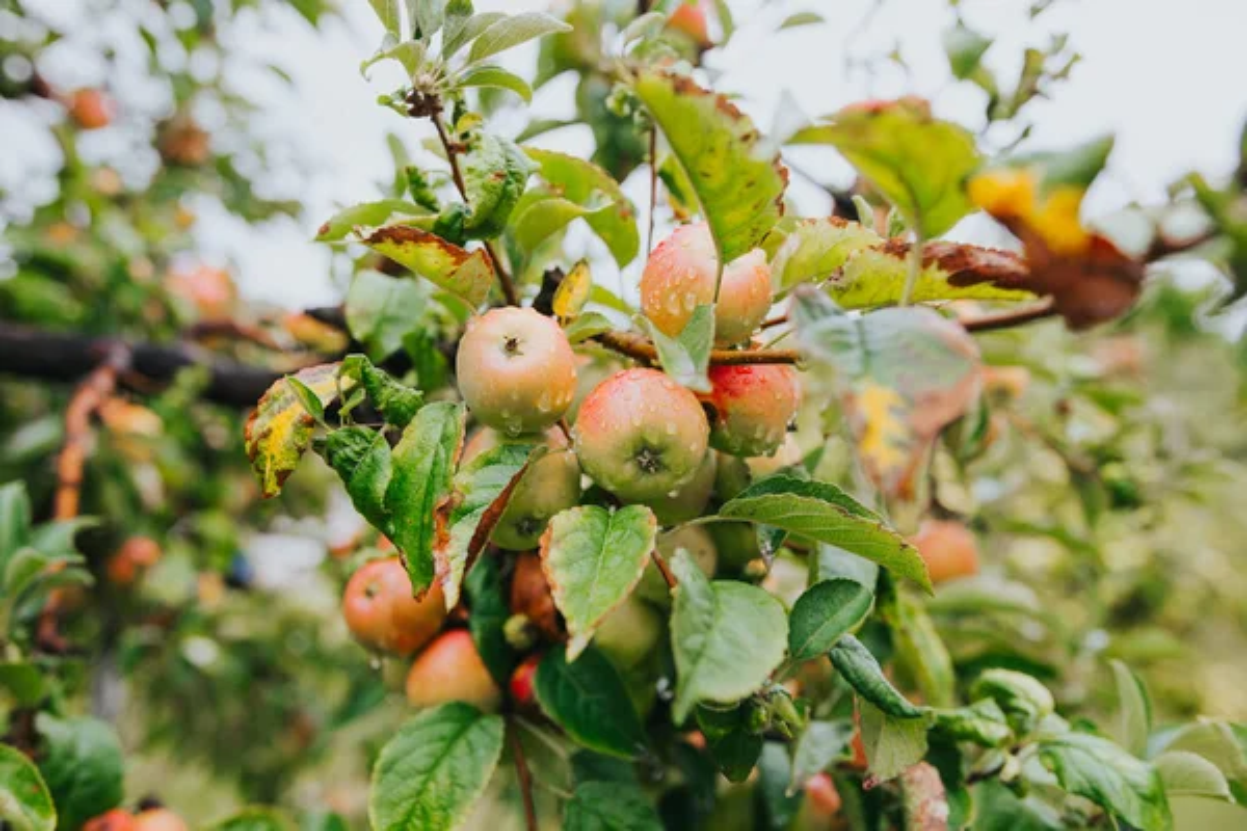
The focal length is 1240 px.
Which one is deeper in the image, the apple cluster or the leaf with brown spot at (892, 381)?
the apple cluster

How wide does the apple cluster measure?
0.144m

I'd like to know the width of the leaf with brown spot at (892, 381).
0.047m

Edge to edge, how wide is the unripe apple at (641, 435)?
0.054m

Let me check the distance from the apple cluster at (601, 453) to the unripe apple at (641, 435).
0.022m

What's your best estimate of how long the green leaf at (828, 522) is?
0.079m

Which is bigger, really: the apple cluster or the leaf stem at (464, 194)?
the apple cluster

